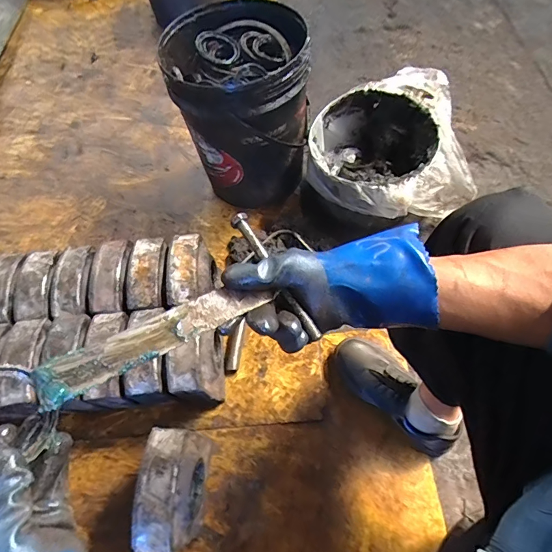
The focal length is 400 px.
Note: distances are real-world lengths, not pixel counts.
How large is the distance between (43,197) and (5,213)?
0.12 meters

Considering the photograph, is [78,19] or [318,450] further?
[78,19]

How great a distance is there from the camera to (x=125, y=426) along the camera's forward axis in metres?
0.86

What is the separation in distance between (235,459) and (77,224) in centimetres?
78.0

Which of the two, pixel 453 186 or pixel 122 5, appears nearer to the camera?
pixel 453 186

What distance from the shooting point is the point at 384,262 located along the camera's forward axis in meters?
0.38

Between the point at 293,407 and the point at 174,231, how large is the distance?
0.57 meters

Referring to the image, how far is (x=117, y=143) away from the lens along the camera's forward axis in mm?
1284

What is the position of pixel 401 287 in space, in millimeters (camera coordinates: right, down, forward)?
(120, 11, 376)

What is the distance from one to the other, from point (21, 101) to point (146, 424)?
127.6 centimetres

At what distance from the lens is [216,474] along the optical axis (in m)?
0.81

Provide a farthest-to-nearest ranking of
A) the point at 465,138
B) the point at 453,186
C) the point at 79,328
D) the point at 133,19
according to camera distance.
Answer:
the point at 133,19 → the point at 465,138 → the point at 453,186 → the point at 79,328

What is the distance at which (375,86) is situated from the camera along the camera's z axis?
1.20m

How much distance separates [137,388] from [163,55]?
704 mm

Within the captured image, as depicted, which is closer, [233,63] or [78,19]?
[233,63]

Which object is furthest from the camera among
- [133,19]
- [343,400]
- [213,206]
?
[133,19]

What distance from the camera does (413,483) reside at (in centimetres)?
77.2

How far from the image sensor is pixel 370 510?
29.83 inches

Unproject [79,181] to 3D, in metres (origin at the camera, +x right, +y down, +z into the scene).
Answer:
(-0.607, -0.293, 1.222)

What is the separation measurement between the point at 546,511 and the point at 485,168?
1.24m

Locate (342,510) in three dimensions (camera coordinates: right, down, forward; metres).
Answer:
(0.128, 0.449, 0.759)

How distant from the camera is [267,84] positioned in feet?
2.60

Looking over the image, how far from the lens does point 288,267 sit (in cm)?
37.9
